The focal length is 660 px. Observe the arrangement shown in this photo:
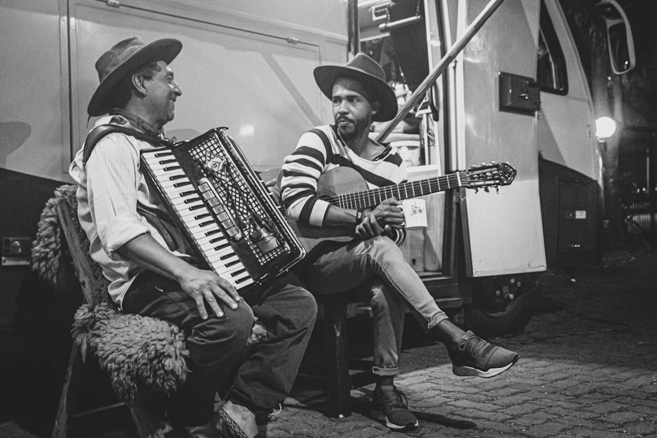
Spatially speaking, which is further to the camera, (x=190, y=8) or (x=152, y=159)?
(x=190, y=8)

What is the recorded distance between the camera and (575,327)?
17.4 ft

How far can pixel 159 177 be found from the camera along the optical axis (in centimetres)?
238

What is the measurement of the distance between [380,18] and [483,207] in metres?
1.91

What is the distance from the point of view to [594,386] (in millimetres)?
3473

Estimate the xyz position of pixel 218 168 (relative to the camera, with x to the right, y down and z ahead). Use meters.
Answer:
(-0.42, -0.19, 2.49)

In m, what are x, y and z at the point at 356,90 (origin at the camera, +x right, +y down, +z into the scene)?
(0.15, -0.69, 3.53)

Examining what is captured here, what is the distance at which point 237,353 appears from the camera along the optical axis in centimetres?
230

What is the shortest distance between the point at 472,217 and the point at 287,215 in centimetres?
143

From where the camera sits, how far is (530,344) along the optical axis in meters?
4.67

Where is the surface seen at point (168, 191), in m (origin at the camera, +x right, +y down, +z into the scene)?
(-0.58, -0.10, 2.37)

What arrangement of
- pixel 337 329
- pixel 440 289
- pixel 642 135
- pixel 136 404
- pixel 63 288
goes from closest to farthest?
1. pixel 136 404
2. pixel 63 288
3. pixel 337 329
4. pixel 440 289
5. pixel 642 135

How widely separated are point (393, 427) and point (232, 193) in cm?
124

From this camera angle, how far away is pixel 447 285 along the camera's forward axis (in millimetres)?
4137

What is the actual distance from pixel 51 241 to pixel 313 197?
48.4 inches

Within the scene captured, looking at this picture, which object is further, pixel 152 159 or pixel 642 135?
pixel 642 135

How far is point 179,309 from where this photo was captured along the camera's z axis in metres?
2.28

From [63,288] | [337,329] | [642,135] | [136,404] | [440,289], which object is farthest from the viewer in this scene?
[642,135]

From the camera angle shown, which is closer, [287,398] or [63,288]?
[63,288]

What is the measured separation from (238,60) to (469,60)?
5.20ft

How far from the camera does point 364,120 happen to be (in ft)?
11.4

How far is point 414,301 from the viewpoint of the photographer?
293 cm

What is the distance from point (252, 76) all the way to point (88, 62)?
912 millimetres
